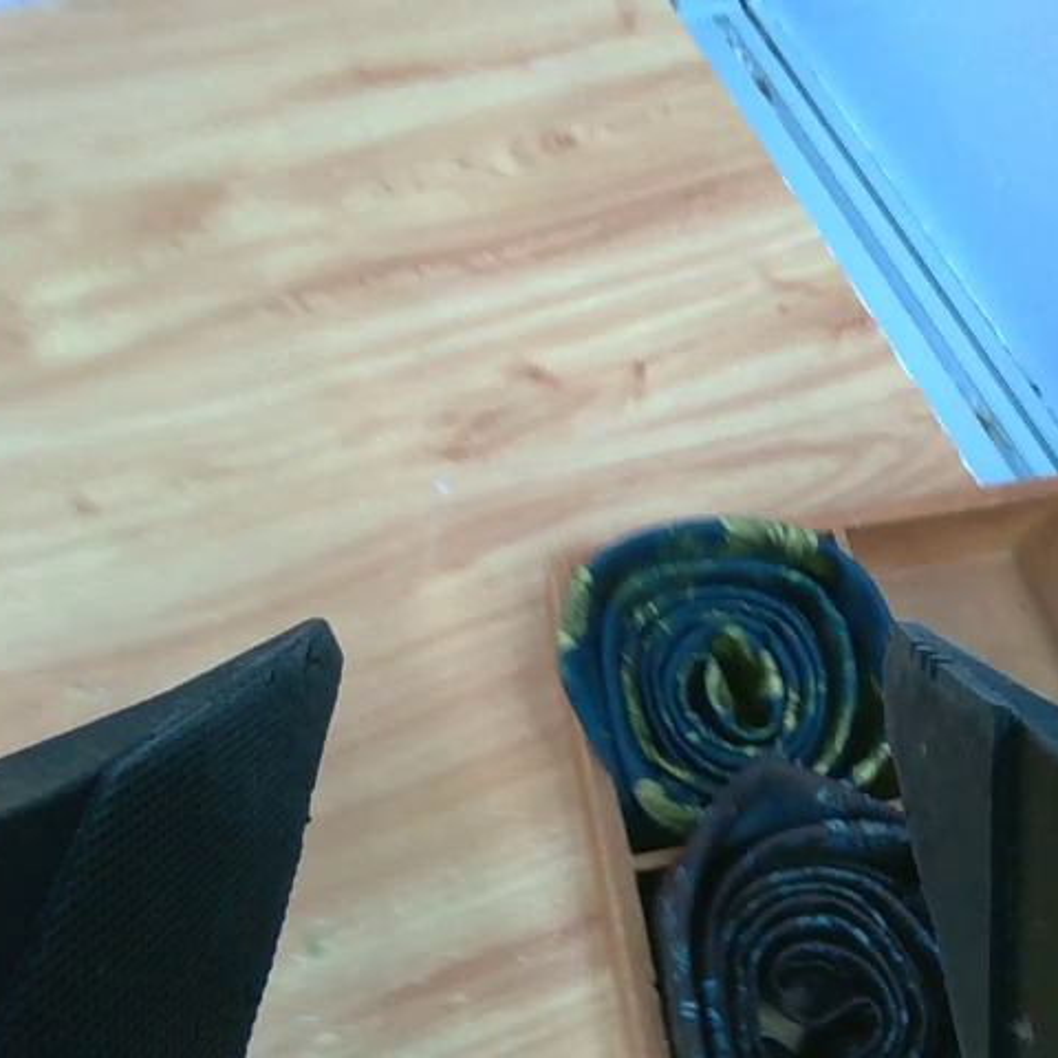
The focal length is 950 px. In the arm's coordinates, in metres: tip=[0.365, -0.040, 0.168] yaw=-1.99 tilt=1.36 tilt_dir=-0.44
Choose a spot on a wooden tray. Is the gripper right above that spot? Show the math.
Wooden tray: at (992, 567)
Where the gripper would land: (587, 797)
Offset right in the image ~ 0.141 m
Offset up in the image ~ 0.090 m
Image right, in the arm's axes = (cos(yaw), sin(yaw)) = (cos(-1.99), sin(-1.99)) = (-0.407, -0.913)
Image up, in the arm's axes = (-sin(yaw), cos(yaw)) = (0.913, -0.407)
Move = offset right * image right + offset up * image up = 0.141 * (-0.407, -0.913) + 0.090 * (0.913, -0.407) = (0.025, -0.165) m
Target = tip + move = (0.365, -0.040) + (0.025, -0.165) = (0.390, -0.205) m
Distance to move = sqrt(0.025**2 + (-0.165)**2) = 0.167 m
Lined up (within 0.02 m)? 0.167 >= 0.02, so no
